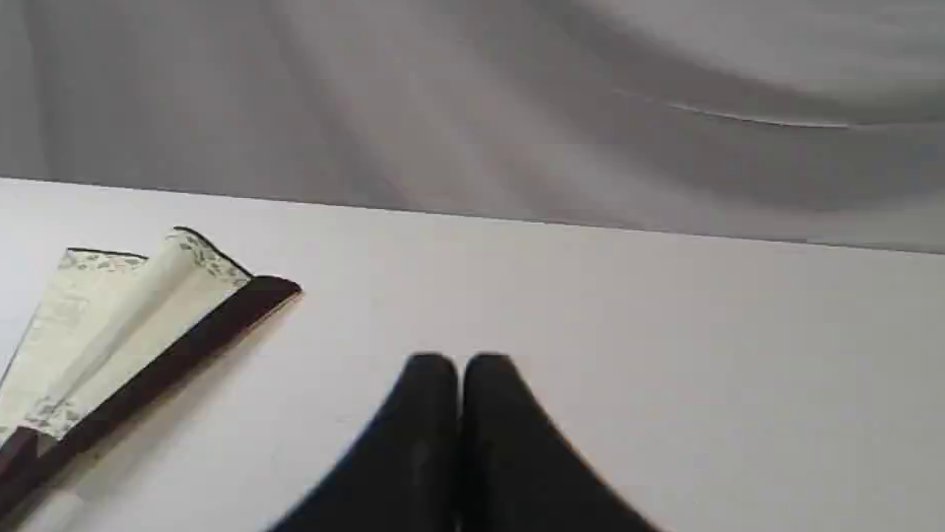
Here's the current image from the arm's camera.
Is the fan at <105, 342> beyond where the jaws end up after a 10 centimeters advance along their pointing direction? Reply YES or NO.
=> YES
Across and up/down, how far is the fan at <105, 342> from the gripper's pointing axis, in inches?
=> left: 7.1 inches and down: 6.4 inches
